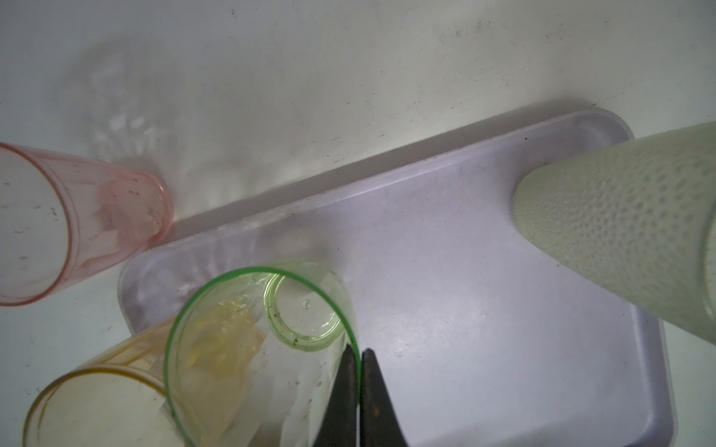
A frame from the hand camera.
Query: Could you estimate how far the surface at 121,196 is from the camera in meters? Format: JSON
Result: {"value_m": 0.146}
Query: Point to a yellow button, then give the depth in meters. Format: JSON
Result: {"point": null, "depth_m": null}
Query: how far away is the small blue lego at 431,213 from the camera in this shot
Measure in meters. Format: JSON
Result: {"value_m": null}
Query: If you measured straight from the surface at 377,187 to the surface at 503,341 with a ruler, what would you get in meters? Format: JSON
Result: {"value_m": 0.150}
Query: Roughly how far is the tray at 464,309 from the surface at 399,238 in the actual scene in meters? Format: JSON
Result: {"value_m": 0.074}
